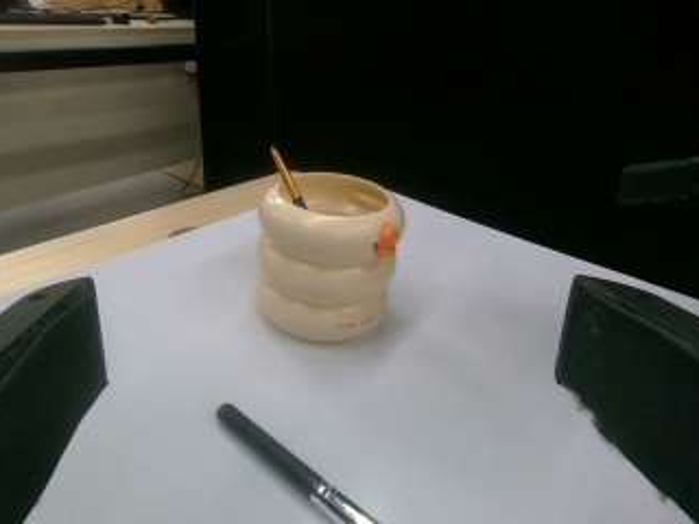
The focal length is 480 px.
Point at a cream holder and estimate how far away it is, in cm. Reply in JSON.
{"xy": [328, 243], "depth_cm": 29.4}
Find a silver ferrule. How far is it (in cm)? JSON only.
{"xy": [328, 498], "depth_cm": 22.8}
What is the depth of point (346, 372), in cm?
31.6
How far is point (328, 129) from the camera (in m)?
1.32
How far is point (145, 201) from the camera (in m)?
1.91
